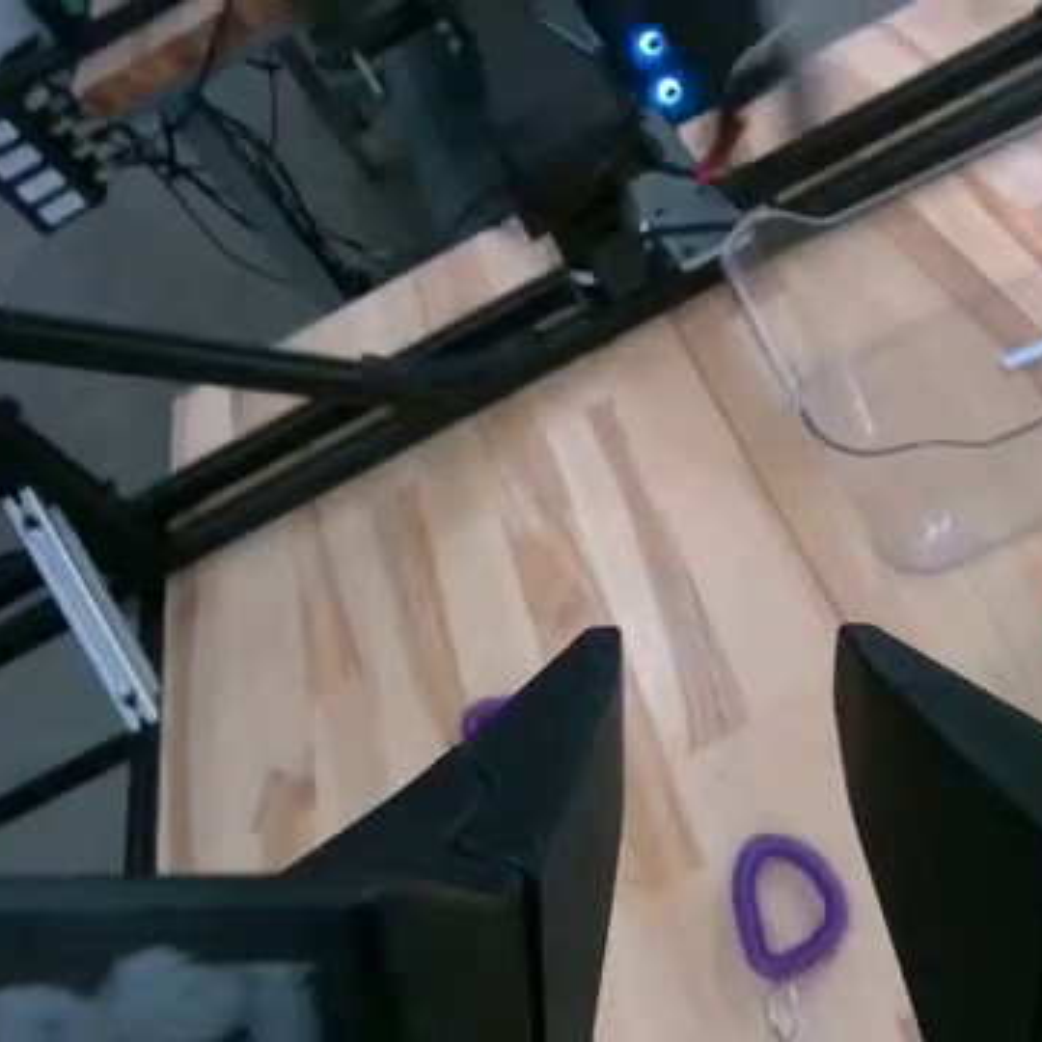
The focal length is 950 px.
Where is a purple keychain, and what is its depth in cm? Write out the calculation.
Pixel: (788, 965)
Opposite edges: (739, 937), (840, 937)
Span in the image = 840 - 739 = 101 px
True span ~ 3.9 cm
Distance = focal length * true span / span in the image = 950 * 3.9 / 101 = 36.7 cm
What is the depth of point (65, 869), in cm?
164.4
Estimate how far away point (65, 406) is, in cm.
247.1
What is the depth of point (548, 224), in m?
0.542
